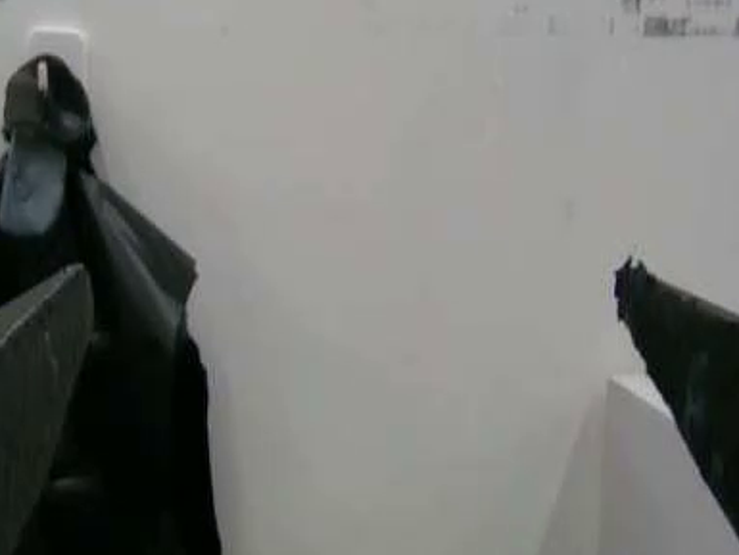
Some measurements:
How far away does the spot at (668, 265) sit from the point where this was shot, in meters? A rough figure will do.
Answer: Roughly 0.60 m
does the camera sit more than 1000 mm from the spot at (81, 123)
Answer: No
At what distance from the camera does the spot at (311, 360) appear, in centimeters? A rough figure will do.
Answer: Roughly 55 cm
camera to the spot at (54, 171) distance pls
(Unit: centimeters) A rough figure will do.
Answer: Roughly 46 cm
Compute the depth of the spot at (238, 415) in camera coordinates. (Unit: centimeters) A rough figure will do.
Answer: Roughly 55 cm
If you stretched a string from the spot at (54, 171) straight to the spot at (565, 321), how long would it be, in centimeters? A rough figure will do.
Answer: Roughly 45 cm
